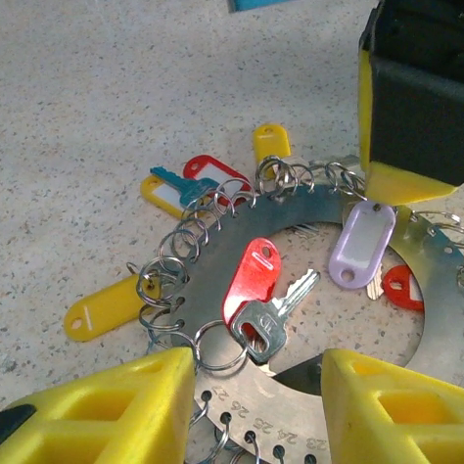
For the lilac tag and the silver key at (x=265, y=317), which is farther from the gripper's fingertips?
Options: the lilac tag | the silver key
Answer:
the lilac tag
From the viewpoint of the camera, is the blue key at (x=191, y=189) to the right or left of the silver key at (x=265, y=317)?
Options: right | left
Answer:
left
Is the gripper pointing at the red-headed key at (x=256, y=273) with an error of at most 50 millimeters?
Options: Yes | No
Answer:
Yes
